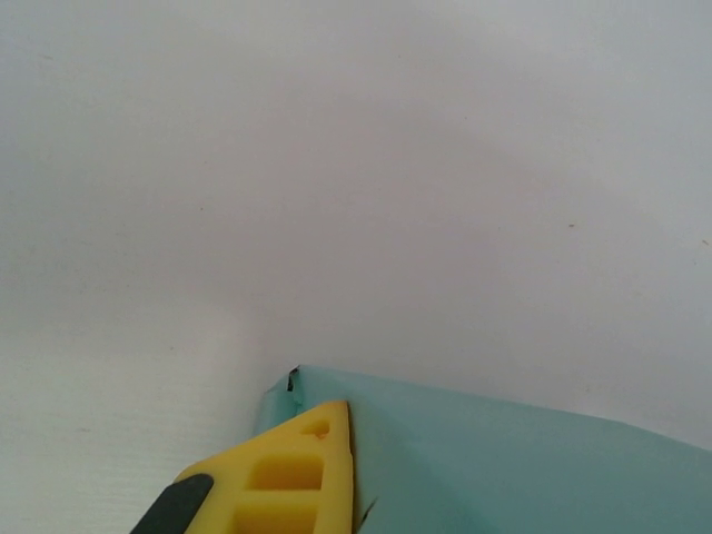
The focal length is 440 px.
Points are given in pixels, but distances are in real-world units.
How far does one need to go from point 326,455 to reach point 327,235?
0.457 ft

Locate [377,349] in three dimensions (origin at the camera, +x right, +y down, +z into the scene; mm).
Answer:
(12, 38, 201)

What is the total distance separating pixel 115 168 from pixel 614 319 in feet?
0.91

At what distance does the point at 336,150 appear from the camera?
211mm

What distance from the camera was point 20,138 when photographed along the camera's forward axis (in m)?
0.16

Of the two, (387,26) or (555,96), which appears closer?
(387,26)

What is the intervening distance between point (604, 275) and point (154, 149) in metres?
0.26

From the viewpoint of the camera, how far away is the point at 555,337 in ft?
0.79

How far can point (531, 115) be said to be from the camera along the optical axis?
265mm

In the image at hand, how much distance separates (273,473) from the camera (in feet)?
0.24

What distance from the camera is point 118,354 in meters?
0.16

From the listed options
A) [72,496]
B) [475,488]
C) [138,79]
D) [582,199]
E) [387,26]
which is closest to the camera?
[475,488]

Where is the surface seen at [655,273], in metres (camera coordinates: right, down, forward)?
(0.199, 0.004, 0.283)

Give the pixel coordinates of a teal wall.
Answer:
(501, 468)

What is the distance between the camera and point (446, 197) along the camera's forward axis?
0.23 metres

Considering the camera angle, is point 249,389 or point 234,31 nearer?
point 249,389

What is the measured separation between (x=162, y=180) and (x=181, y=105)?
3.6cm

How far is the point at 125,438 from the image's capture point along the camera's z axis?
0.518 feet
